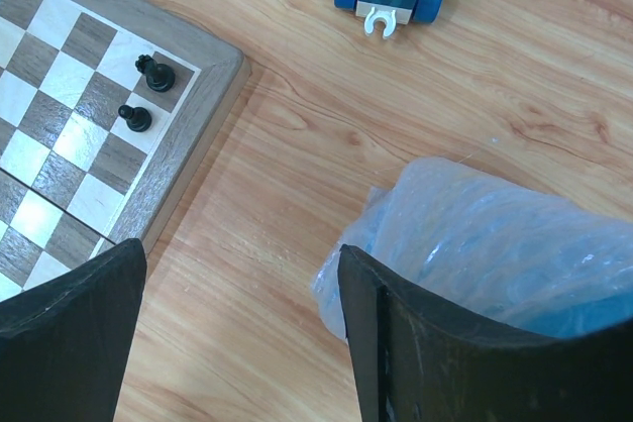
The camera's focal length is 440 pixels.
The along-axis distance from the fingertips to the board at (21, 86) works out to 6 in.
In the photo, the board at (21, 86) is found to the left of the gripper.
